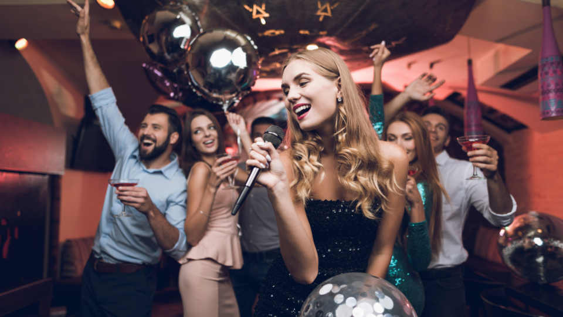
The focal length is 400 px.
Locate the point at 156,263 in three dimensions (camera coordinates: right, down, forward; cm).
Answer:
(-80, 67, 257)

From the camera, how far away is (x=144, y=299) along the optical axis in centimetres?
236

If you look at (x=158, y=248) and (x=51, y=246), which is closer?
(x=158, y=248)

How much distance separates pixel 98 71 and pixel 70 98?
280 cm

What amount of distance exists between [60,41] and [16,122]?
5.27ft

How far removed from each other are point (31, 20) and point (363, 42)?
2576 millimetres

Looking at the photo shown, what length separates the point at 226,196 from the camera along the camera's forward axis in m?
2.75

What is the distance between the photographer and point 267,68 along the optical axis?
12.8 ft

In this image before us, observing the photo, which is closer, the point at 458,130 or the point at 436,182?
the point at 436,182

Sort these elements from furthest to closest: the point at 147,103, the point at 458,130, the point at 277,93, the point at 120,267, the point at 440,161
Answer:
the point at 458,130
the point at 277,93
the point at 147,103
the point at 440,161
the point at 120,267

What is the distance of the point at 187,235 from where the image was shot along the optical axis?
96.0 inches

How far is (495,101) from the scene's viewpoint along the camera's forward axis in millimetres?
6203

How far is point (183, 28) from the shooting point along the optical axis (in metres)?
2.67

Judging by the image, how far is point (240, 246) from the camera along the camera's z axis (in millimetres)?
2988

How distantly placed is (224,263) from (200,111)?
41.7 inches

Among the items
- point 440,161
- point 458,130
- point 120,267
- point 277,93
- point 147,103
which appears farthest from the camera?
point 458,130

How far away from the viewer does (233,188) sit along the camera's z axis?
2613 mm

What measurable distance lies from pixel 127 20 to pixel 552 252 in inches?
125

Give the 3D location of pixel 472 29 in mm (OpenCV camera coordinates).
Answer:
(1695, -1148, 3570)

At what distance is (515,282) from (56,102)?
16.1 ft

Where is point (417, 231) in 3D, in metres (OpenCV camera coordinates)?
(0.63, 0.34, 1.87)

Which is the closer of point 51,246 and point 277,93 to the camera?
point 51,246

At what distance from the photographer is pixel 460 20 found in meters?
2.99
